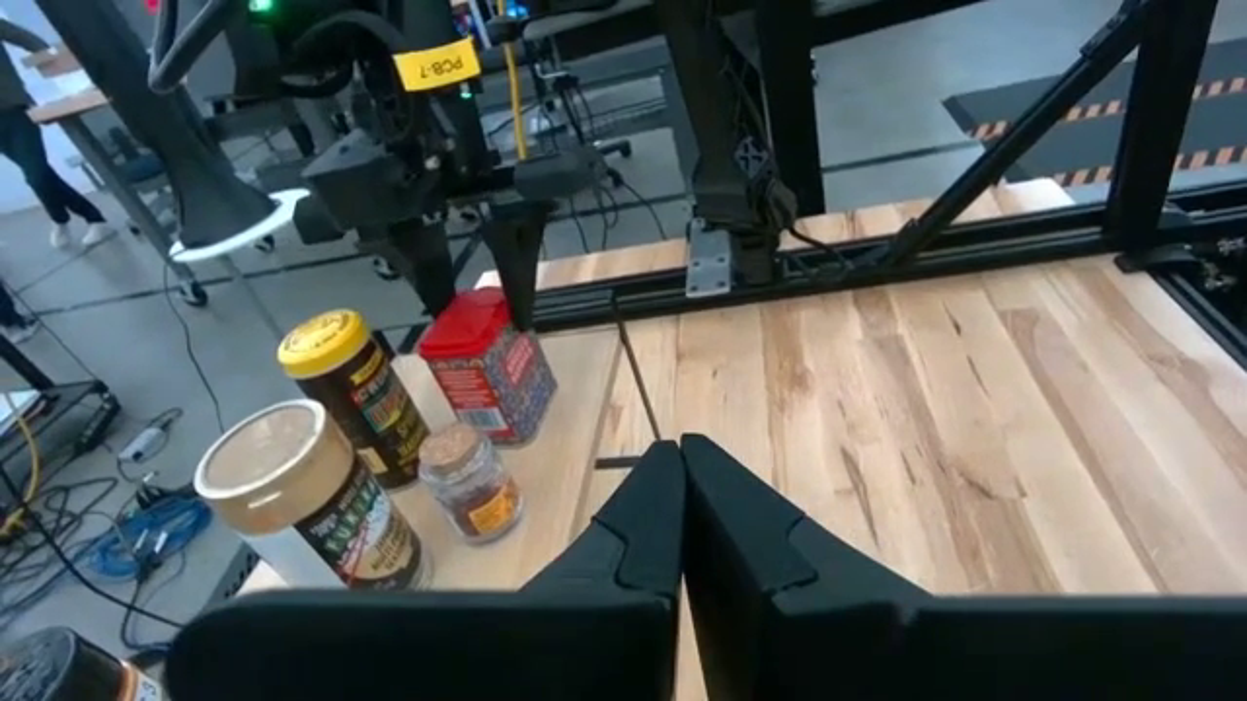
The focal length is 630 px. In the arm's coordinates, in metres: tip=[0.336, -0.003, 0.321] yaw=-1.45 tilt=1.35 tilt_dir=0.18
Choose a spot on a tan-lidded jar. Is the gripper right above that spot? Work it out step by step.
Tan-lidded jar: at (287, 485)
Where the gripper would land: below the image
Error right in the image ≈ -0.170 m
Error up in the image ≈ 0.102 m
Image right, in the arm's axes = (cos(yaw), sin(yaw)) = (cos(-1.45), sin(-1.45)) = (0.121, -0.993)
Image up, in the arm's axes = (-sin(yaw), cos(yaw)) = (0.993, 0.121)
Move = error right × image right + error up × image up = -0.170 × (0.121, -0.993) + 0.102 × (0.993, 0.121) = (0.081, 0.181) m
New position = tip + move = (0.336, -0.003) + (0.081, 0.181) = (0.417, 0.178) m
Distance to move = √(0.081² + 0.181²) = 0.198 m
Lined up (within 0.02 m)? 0.198 ≥ 0.02, so no
